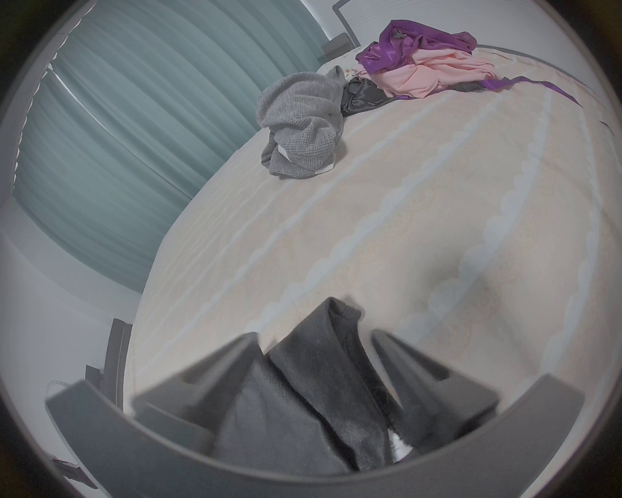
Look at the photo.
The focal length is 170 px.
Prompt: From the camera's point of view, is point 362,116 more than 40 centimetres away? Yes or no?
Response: no

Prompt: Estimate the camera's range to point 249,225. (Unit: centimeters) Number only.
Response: 24

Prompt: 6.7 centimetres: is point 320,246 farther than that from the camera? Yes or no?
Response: yes

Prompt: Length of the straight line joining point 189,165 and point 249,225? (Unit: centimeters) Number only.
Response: 134

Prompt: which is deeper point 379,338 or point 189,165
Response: point 189,165

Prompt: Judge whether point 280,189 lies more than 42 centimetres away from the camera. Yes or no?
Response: no

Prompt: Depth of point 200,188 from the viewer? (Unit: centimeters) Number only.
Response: 120

